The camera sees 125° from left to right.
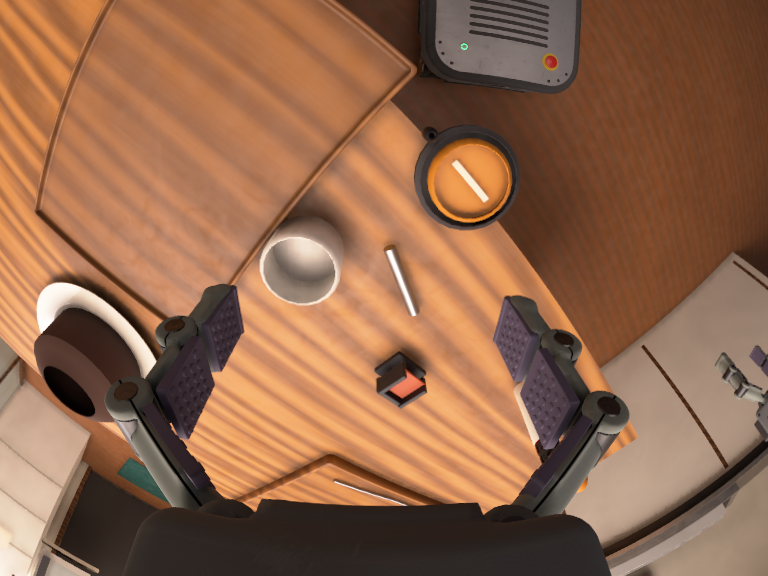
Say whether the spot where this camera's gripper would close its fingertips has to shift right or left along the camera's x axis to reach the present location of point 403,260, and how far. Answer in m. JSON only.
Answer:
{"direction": "right", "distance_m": 0.030}

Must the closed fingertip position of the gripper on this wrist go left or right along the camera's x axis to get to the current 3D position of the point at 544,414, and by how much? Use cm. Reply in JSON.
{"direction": "right", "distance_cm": 5.5}

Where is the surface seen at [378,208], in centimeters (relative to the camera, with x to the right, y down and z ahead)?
(-0.6, -9.2, 40.0)

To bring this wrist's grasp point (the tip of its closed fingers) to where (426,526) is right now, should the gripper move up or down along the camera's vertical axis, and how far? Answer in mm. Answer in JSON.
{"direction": "down", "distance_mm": 27}

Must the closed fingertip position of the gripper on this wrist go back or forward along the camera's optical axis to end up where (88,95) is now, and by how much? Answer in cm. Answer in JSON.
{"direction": "forward", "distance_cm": 14.4}

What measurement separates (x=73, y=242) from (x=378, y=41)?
0.513m

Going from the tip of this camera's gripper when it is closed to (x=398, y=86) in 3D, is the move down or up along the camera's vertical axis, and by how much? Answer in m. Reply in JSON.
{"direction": "up", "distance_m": 0.204}

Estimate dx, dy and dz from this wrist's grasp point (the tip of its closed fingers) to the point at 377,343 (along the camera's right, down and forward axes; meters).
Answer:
(-0.004, 0.070, 0.364)

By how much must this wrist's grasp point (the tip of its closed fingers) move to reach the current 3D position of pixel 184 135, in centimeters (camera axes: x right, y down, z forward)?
(-22.0, -18.2, 18.9)

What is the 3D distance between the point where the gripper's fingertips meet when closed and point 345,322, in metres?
0.348

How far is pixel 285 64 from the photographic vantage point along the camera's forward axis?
0.295 meters

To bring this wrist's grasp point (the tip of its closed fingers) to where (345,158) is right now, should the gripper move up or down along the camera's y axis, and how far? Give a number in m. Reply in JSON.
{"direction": "up", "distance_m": 0.152}

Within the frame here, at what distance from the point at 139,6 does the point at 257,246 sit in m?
0.336

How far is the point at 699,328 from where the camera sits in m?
1.253

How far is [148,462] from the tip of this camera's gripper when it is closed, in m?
0.096

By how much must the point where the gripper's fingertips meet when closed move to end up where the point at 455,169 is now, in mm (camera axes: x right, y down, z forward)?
(84, -140, 226)

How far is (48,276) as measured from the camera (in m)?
0.425

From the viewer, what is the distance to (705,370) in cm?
112.0

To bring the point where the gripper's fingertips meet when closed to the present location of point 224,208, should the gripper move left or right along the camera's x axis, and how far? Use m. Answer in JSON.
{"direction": "left", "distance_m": 0.182}
